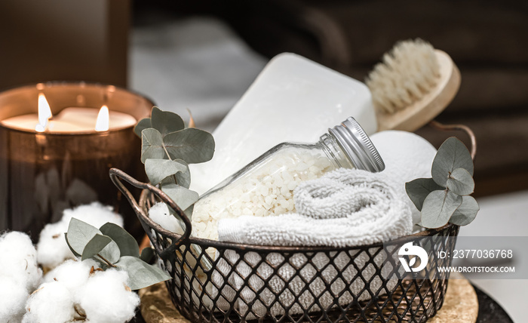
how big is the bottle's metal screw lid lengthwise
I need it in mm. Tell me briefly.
It's 39 mm long.
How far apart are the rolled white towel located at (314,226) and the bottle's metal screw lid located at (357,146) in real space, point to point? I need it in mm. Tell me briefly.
63 mm
